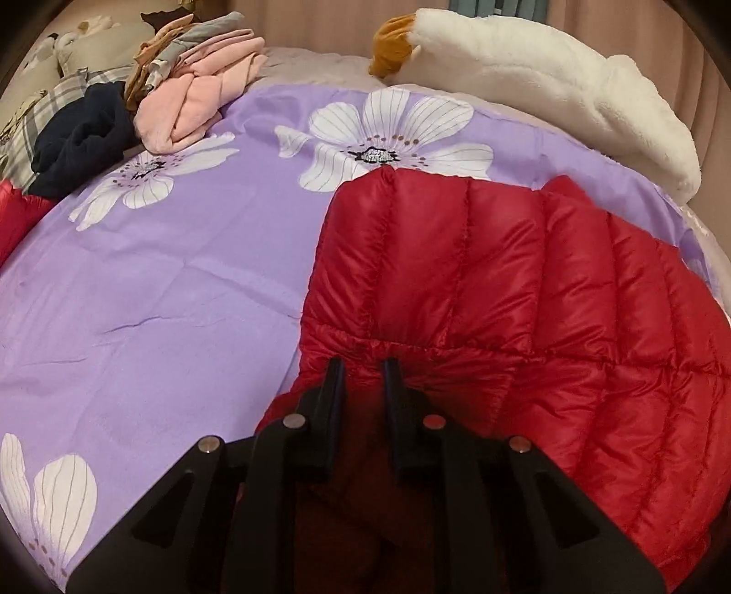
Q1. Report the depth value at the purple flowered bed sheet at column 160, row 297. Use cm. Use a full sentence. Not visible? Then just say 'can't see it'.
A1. The z-distance from the camera to the purple flowered bed sheet at column 160, row 297 is 15.2 centimetres.

